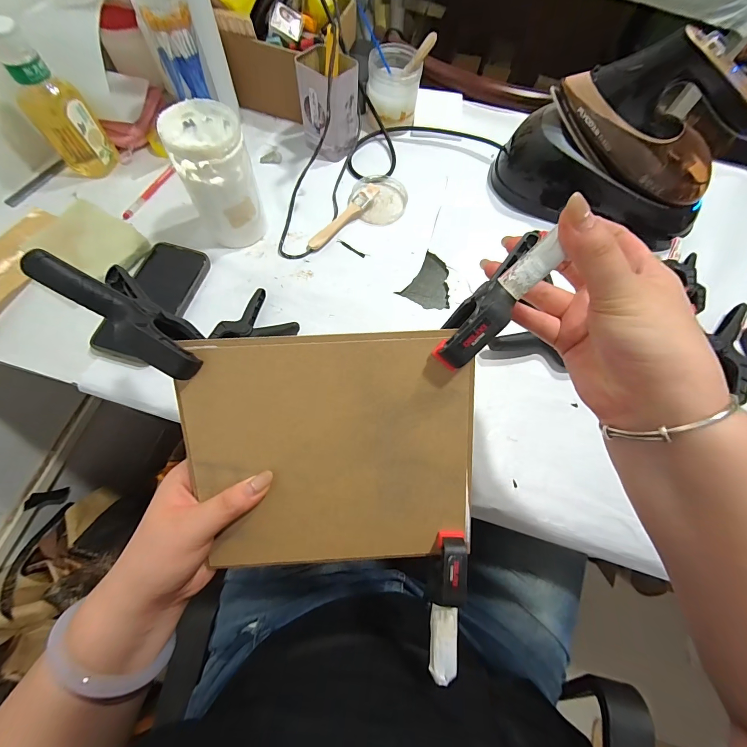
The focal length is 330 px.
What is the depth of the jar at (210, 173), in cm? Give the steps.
Edges: (186, 99), (250, 245)
Physical size ~ 19.9 cm
Size in pixels = sqrt((250 - 186)**2 + (245 - 99)**2) = 159 px
Depth = focal length * physical size / size in pixels = 330 * 19.9 / 159 = 41.3 cm
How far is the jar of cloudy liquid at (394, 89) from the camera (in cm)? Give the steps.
Edges: (395, 41), (387, 127)
Physical size ~ 14.1 cm
Size in pixels = sqrt((395 - 387)**2 + (127 - 41)**2) = 86 px
Depth = focal length * physical size / size in pixels = 330 * 14.1 / 86 = 54.1 cm
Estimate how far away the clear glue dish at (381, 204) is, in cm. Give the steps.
Edges: (348, 200), (408, 200)
Physical size ~ 9.1 cm
Size in pixels = 408 - 348 = 60 px
Depth = focal length * physical size / size in pixels = 330 * 9.1 / 60 = 50.0 cm
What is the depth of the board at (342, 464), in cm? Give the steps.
Edges: (182, 432), (473, 432)
Physical size ~ 21.6 cm
Size in pixels = 473 - 182 = 291 px
Depth = focal length * physical size / size in pixels = 330 * 21.6 / 291 = 24.5 cm
